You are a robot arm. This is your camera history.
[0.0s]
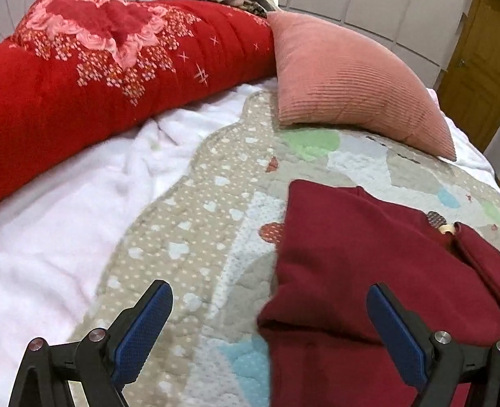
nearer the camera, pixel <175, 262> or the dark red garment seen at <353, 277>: The dark red garment seen at <353, 277>.
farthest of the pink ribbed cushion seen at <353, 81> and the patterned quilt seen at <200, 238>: The pink ribbed cushion.
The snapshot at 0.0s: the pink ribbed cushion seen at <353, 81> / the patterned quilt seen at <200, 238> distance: 32.6 cm.
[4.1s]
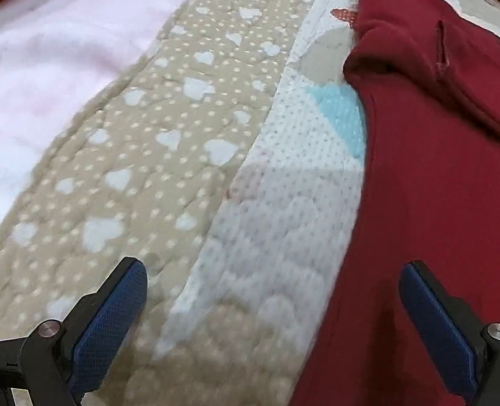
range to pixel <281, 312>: 12.7 cm.
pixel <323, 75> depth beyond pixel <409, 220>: 5.5 cm.
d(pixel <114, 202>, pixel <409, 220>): 13.9 cm.
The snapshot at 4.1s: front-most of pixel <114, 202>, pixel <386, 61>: Pixel <114, 202>.
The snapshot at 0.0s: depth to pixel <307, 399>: 12.1 cm.
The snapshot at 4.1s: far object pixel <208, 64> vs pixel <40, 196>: Pixel <208, 64>.
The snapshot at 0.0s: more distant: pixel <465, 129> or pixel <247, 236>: Pixel <465, 129>.
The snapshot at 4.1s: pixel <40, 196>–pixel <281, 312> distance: 12.1 cm.
